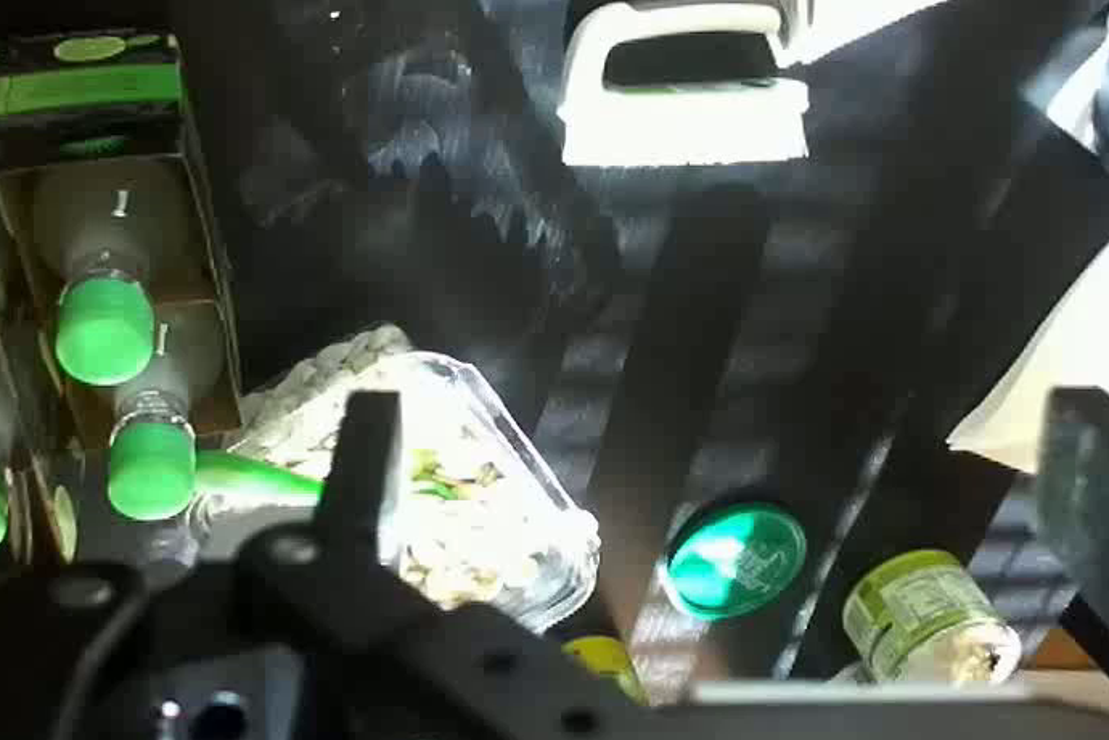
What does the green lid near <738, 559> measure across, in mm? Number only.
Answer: 85
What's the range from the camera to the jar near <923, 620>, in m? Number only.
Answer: 0.729
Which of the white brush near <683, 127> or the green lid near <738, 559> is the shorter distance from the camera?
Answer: white brush
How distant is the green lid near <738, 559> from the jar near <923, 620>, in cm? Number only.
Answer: 13.0
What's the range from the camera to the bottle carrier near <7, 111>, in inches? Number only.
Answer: 15.8
